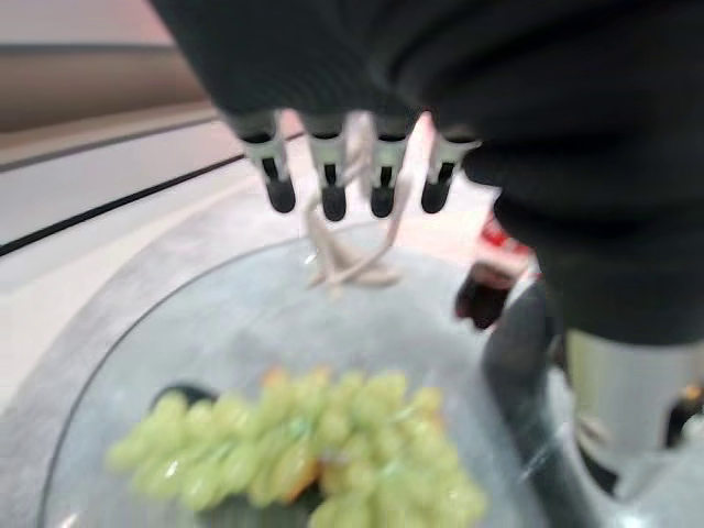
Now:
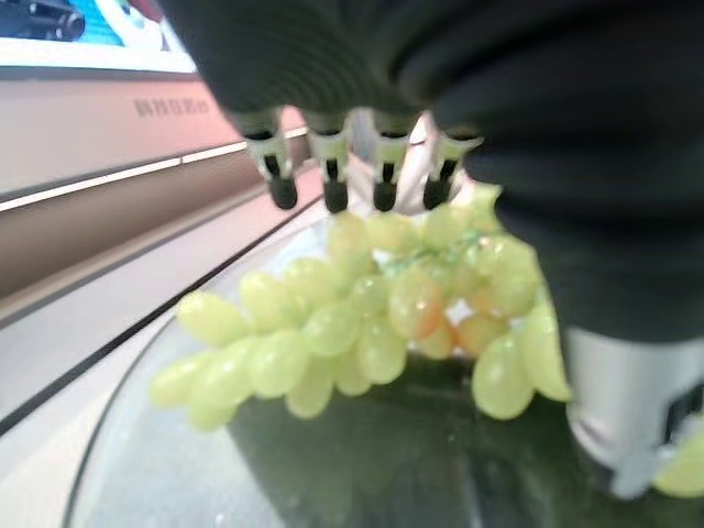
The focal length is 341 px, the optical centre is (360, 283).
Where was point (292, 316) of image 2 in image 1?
[208, 444]
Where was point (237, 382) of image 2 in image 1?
[161, 485]
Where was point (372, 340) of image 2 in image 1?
[252, 481]
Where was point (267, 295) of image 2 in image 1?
[196, 426]
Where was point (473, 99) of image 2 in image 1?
on the gripper
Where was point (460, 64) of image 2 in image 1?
on the gripper
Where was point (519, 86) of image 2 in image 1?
on the gripper
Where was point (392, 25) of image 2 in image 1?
on the gripper
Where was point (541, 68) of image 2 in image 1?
on the gripper
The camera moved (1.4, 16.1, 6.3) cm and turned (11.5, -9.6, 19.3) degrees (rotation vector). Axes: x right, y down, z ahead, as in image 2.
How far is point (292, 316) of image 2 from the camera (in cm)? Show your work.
Same point in image 1: (208, 444)
Lens distortion: small
With the camera's turn undone = (208, 444) rotated by (-11.5, 9.6, -19.3) degrees = (333, 564)
Shift in y = 564 - 316 = 248 px
Pixels from centre = 564 - 283 = 281 px
Depth = (focal length * move down - pixels from centre * move ahead) / shift = (341 * 16.1 - 281 * 6.3) / 248 = (5490.1 - 1770.3) / 248 = 3719.8 / 248 = 15.0 cm
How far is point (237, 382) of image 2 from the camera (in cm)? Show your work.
Same point in image 1: (161, 485)
Lens distortion: small
With the camera's turn undone = (161, 485) rotated by (-11.5, 9.6, -19.3) degrees = (299, 626)
Shift in y = 626 - 382 = 244 px
Pixels from centre = 626 - 283 = 343 px
Depth = (focal length * move down - pixels from centre * move ahead) / shift = (341 * 16.1 - 343 * 6.3) / 244 = (5490.1 - 2160.9) / 244 = 3329.2 / 244 = 13.6 cm
